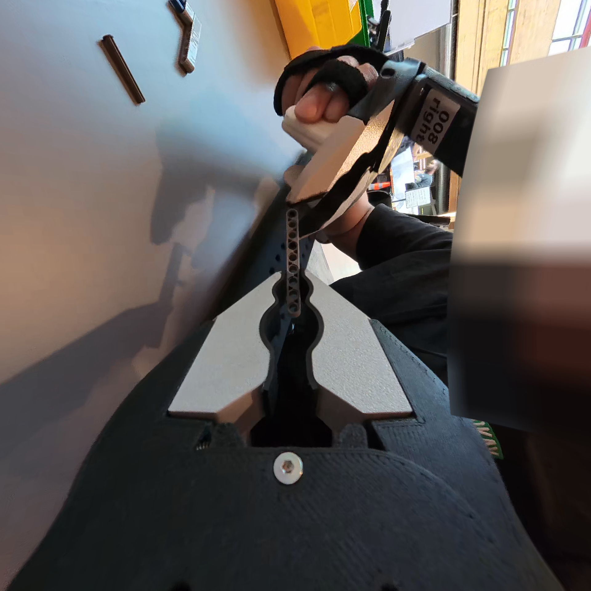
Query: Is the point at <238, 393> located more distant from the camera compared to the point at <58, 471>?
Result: Nope
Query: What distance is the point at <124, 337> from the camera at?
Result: 5.5 in
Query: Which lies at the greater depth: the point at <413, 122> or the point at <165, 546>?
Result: The point at <413, 122>
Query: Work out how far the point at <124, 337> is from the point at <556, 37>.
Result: 295.9 in
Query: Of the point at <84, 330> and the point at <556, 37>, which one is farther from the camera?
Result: The point at <556, 37>
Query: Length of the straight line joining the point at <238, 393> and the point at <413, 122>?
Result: 10.2 in
